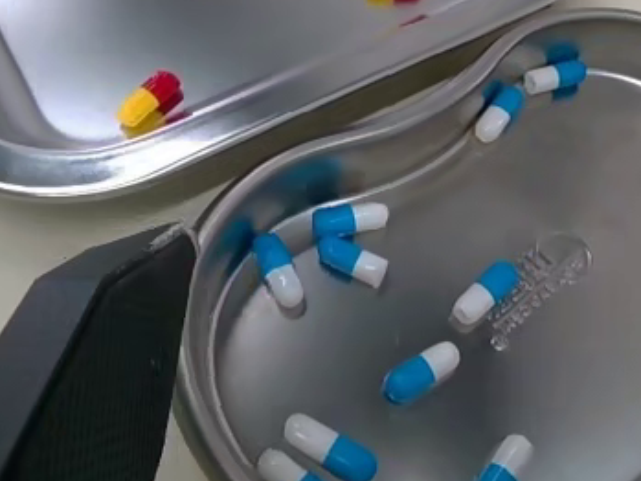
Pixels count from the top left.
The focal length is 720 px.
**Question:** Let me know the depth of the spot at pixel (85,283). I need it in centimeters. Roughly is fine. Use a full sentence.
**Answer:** The distance between the lens and the spot at pixel (85,283) is 8 cm.

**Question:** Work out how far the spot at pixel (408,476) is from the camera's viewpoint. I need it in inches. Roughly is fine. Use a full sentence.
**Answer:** The spot at pixel (408,476) is at a depth of 6 in.

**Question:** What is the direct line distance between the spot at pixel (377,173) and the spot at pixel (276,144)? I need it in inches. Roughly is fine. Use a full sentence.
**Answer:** A string stretched from the spot at pixel (377,173) to the spot at pixel (276,144) would measure 1 in.

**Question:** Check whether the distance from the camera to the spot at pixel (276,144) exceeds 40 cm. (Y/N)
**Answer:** N

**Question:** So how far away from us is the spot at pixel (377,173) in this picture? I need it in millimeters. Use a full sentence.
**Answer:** The distance between the lens and the spot at pixel (377,173) is 190 mm.

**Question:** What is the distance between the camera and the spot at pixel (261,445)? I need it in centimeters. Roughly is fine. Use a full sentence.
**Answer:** In this image, the depth of the spot at pixel (261,445) is roughly 16 cm.

